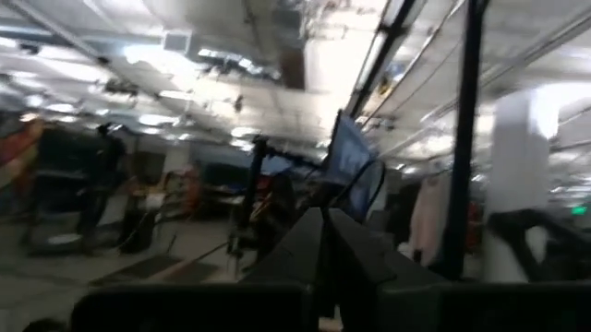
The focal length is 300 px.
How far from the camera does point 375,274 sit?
0.061m

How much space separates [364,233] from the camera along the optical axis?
0.270ft

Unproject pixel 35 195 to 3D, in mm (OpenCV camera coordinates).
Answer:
(-3291, 340, 3705)

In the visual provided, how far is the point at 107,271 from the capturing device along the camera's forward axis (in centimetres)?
312.3

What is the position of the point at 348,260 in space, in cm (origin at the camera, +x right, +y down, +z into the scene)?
(1.3, 2.3, 7.5)

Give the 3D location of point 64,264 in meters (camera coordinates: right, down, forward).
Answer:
(-2.489, 1.015, 3.145)

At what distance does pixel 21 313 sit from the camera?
7.403ft

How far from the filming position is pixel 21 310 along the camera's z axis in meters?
2.294

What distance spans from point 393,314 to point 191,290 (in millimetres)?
34

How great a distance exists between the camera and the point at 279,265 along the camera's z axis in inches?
2.55

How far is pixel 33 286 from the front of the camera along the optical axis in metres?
2.644

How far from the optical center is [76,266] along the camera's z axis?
3.138 meters

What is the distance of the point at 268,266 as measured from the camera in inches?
2.54
